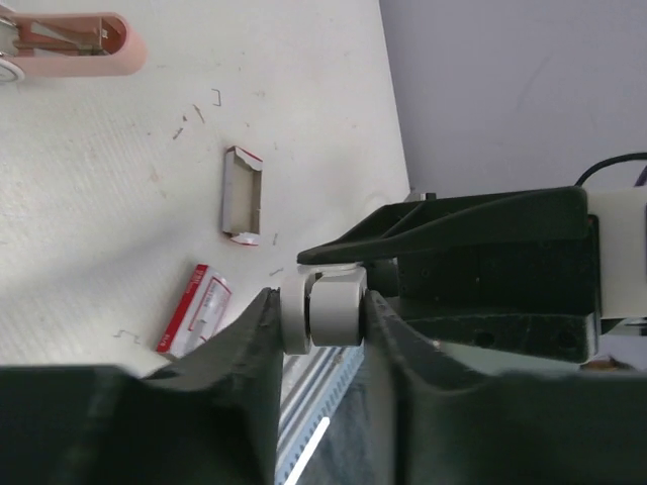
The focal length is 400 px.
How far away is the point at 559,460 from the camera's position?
1.15 inches

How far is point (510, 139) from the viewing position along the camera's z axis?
0.69 m

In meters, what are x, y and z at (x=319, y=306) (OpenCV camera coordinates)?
(-0.001, 0.019, 0.127)

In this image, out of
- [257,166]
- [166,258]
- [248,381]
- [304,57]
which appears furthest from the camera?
[304,57]

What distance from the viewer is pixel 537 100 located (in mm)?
645

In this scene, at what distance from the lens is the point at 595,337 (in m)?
0.17

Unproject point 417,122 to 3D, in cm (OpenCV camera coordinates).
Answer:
(17.4, -23.2, 74.0)

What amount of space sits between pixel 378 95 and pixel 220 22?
0.36 metres

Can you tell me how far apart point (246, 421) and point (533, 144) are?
2.442 feet

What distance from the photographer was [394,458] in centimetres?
6.6

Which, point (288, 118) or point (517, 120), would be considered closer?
point (288, 118)

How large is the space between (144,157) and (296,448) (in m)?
0.32

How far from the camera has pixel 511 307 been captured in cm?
18.0

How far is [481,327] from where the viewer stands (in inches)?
7.01

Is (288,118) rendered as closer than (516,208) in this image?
No

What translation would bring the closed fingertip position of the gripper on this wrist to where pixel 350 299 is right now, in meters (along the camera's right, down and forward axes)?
(0.008, -0.001, -0.021)

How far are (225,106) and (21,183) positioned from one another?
0.17 metres

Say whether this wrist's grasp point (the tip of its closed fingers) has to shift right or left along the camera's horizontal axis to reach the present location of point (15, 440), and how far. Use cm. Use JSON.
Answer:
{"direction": "left", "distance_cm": 2.4}

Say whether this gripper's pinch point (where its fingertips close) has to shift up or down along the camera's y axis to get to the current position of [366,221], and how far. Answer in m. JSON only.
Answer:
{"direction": "up", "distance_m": 0.031}

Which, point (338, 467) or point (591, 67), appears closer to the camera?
point (338, 467)

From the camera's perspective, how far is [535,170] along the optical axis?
0.69 metres

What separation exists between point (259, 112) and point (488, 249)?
25.5 cm

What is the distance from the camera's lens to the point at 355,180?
1.790 feet

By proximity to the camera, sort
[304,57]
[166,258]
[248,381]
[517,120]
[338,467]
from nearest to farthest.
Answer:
[248,381], [166,258], [304,57], [338,467], [517,120]

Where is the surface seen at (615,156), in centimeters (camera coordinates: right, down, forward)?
(46.9, -14.6, 63.1)

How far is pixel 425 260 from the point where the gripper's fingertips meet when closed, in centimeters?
7.9

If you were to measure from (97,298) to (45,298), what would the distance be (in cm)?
2.8
